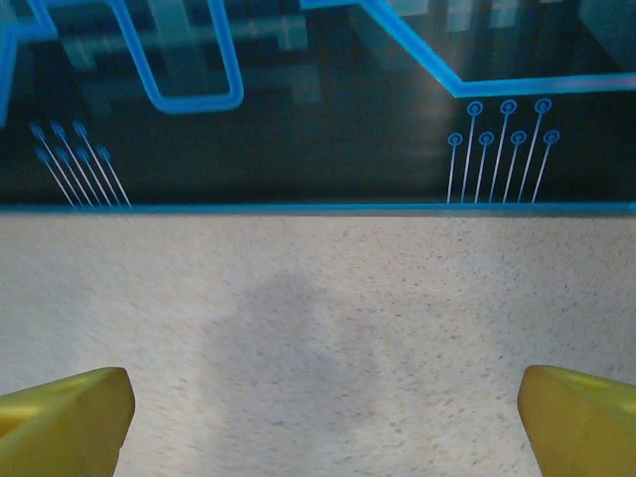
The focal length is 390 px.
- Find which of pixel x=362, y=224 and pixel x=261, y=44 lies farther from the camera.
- pixel x=362, y=224
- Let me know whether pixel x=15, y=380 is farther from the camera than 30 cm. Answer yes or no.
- yes
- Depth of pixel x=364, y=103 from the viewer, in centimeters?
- 47.0 cm
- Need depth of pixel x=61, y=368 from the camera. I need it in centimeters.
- 40.4 cm
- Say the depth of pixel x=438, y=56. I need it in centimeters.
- 42.2 cm
